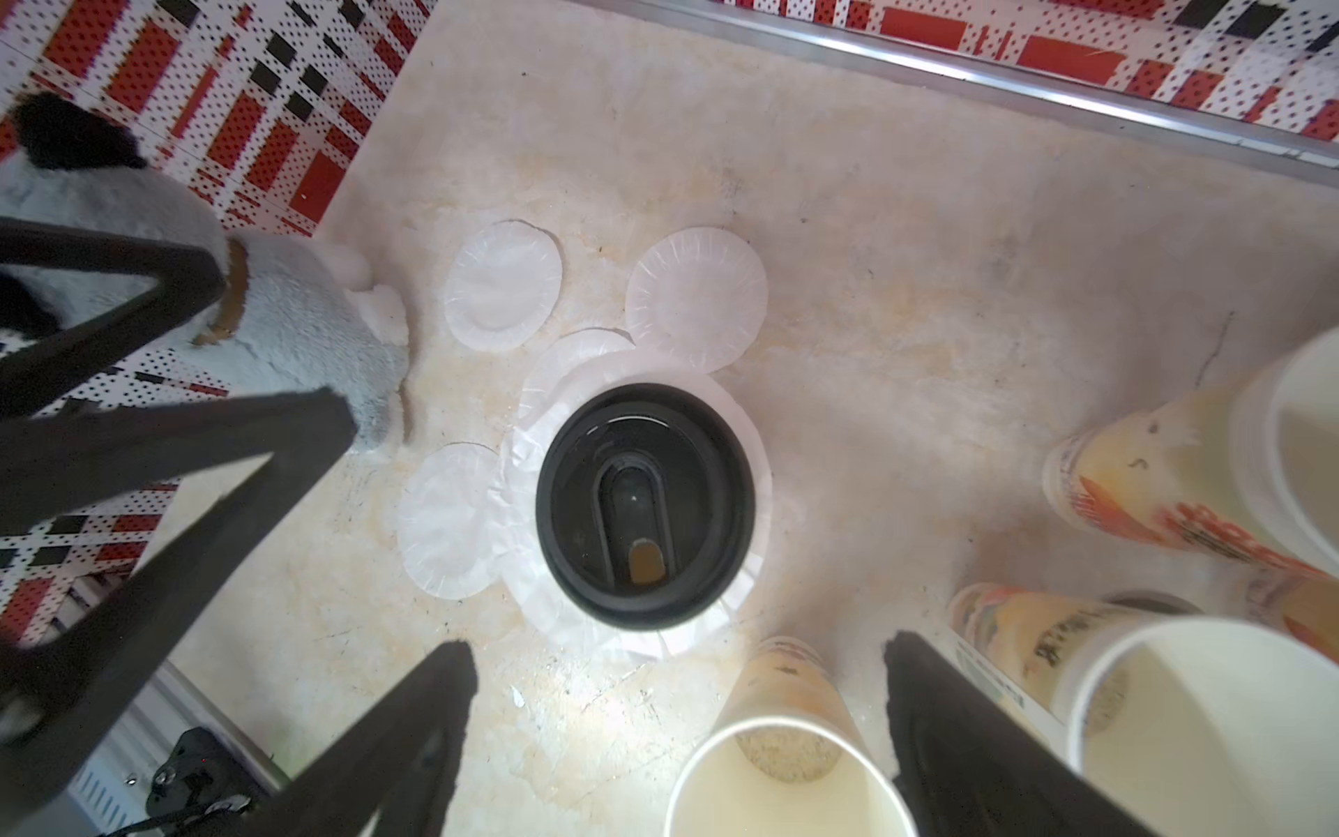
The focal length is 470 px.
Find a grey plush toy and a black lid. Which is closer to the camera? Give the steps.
Grey plush toy: at (300, 329), depth ≈ 34.9 cm
Black lid: at (644, 503), depth ≈ 17.7 cm
Compare the depths: 17.7 < 34.9
Answer: black lid
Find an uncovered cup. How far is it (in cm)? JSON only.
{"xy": [783, 774], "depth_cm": 27.2}
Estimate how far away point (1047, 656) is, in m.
0.18
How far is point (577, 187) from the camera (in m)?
0.43
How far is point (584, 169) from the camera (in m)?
0.43
